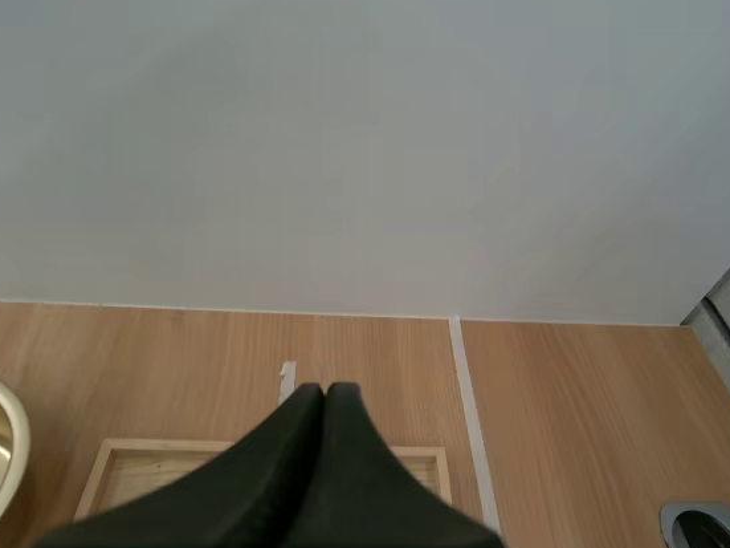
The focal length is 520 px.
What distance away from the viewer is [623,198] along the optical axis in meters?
0.41

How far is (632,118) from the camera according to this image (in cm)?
35.3

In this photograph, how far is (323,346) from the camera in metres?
0.49

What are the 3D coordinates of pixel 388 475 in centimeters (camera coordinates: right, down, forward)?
(0.3, 2.9, 7.3)

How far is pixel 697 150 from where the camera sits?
0.37 meters

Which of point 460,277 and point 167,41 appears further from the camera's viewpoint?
point 460,277

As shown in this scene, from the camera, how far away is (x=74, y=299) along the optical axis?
1.649 ft

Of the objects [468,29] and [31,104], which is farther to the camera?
[31,104]

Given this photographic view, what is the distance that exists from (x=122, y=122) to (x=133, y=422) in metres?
0.24

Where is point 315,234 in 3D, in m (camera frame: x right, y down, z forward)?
(-0.041, -0.034, 0.439)

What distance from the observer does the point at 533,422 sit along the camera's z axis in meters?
0.45

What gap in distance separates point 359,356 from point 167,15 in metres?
0.32

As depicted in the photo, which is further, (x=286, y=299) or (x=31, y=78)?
(x=286, y=299)

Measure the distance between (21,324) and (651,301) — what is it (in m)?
0.61

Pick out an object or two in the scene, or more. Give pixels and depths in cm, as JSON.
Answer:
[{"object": "tray", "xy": [131, 466], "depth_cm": 39.2}]

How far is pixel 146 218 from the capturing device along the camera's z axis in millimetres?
424

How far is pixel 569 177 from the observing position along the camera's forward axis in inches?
15.48

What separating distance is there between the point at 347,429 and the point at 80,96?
34.1 centimetres
